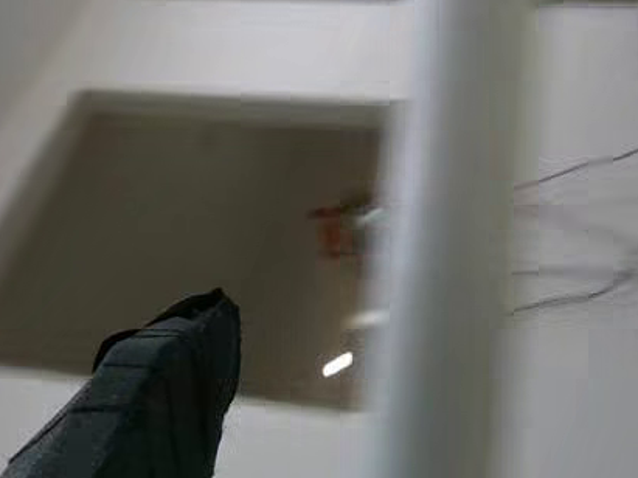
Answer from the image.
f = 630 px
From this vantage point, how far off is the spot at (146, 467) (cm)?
7.1 cm
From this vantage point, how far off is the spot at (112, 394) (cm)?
7.3 cm
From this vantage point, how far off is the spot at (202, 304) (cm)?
11.0 cm
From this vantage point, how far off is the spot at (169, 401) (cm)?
7.8 cm
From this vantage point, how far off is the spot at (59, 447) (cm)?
6.8 cm
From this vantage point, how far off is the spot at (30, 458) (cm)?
7.0 cm
